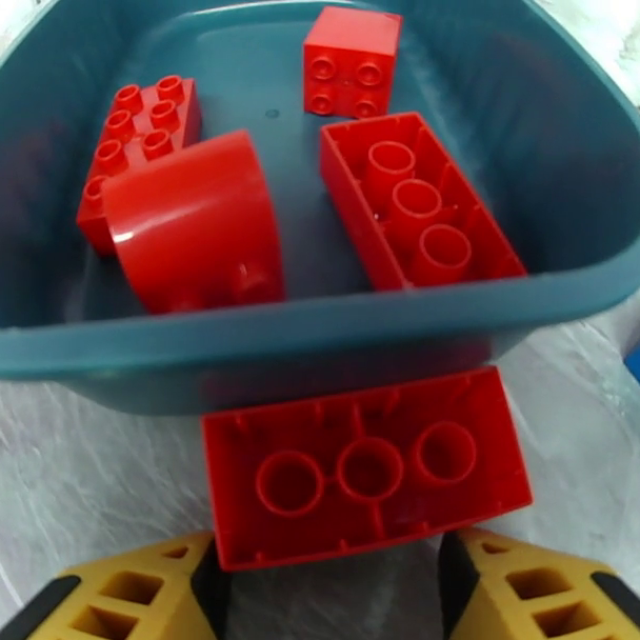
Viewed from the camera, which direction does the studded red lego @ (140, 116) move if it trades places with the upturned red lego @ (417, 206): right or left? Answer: right
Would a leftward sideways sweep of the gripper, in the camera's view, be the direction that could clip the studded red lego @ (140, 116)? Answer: yes
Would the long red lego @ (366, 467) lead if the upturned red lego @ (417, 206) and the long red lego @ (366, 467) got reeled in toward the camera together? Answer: yes
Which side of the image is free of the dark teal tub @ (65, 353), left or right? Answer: right
